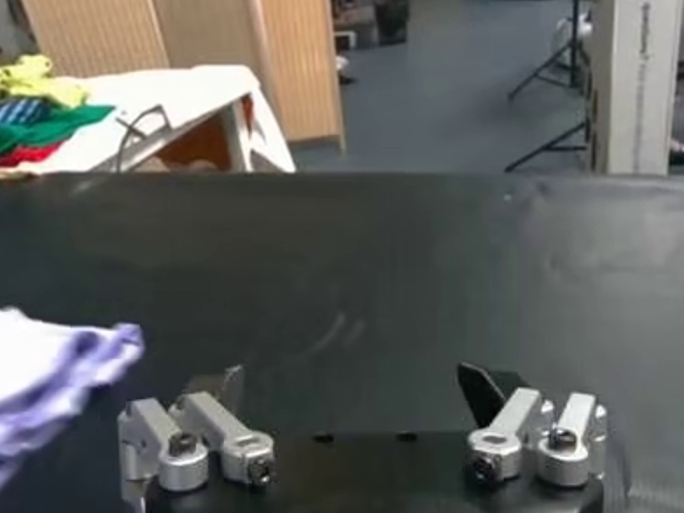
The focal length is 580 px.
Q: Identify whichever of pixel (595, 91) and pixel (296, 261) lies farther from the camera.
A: Pixel (595, 91).
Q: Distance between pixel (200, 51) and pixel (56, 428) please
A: Approximately 220.0 cm.
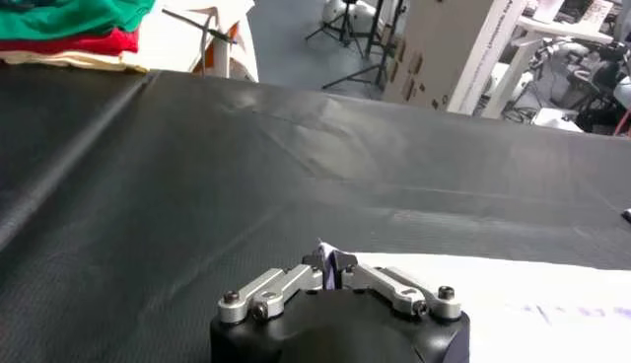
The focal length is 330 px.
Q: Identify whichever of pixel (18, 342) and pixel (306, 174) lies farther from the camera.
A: Pixel (306, 174).
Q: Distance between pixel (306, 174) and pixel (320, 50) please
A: Approximately 278.4 cm.
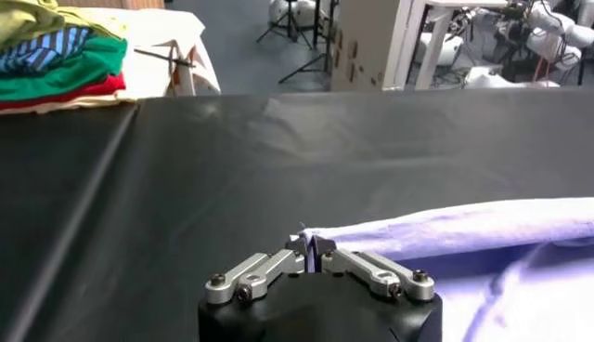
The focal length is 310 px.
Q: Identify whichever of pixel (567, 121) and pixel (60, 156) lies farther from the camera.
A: Pixel (567, 121).
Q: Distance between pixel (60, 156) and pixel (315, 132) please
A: Approximately 34.5 cm.
